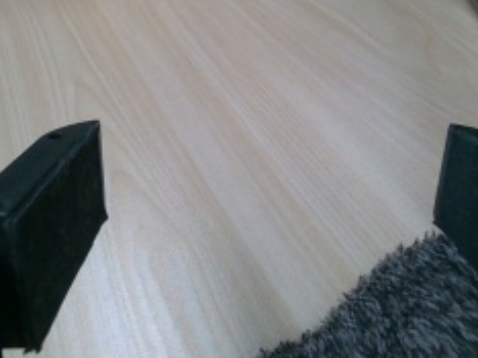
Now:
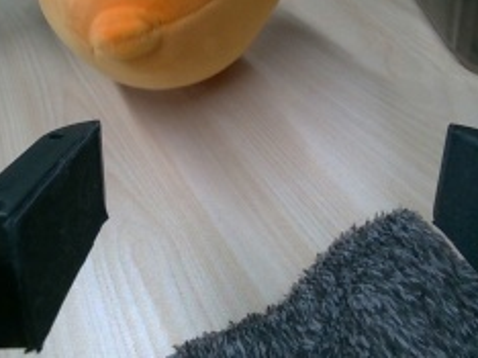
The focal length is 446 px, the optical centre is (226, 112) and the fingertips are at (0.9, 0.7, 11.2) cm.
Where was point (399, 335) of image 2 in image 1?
out of view
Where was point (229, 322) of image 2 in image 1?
[260, 349]
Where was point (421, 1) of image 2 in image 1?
out of view
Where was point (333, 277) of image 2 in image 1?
[379, 305]
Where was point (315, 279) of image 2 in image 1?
[357, 305]
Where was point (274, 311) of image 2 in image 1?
[310, 340]
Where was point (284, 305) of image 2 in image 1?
[322, 333]
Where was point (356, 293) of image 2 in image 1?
[408, 328]
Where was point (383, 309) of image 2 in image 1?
[441, 351]
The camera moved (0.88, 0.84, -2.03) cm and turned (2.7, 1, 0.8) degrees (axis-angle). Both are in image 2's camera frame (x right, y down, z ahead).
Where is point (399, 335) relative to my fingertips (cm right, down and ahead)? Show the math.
Match in image 1: out of view, so can't triangulate
Estimated depth ≈ 13.7 cm
Right of the camera = (x − centre x) × depth ÷ focal length = (399 − 226) × 13.7 ÷ 446 = 5.3 cm
Down from the camera = (y − centre y) × depth ÷ focal length = (335 − 112) × 13.7 ÷ 446 = 6.8 cm
From the fingertips = (right, down, depth) − fingertips = (5.3, 6.8, 13.7) − (0.9, 0.7, 11.2) = (4.4, 6.1, 2.5) cm
Between the fingers? no
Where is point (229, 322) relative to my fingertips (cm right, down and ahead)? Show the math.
Match in image 1: (260, 349)
Lens distortion: small
With the camera's turn undone = (260, 349) rotated by (-2.7, -1, -0.8) degrees = (257, 376)
Shift in y = 376 − 322 = 54 px
Pixels from centre = 376 − 112 = 264 px
Depth = (focal length × move down − pixels from centre × move ahead) ÷ shift = (446 × 0.84 − 264 × (-2.03)) ÷ 54 = (374.64 − (-535.92)) ÷ 54 = 910.56 ÷ 54 = 16.9 cm
Right of the camera = (x − centre x) × depth ÷ focal length = (229 − 226) × 16.9 ÷ 446 = 0.1 cm
Down from the camera = (y − centre y) × depth ÷ focal length = (322 − 112) × 16.9 ÷ 446 = 8.0 cm
From the fingertips = (right, down, depth) − fingertips = (0.1, 8.0, 16.9) − (0.9, 0.7, 11.2) = (-0.8, 7.3, 5.7) cm
Between the fingers? no
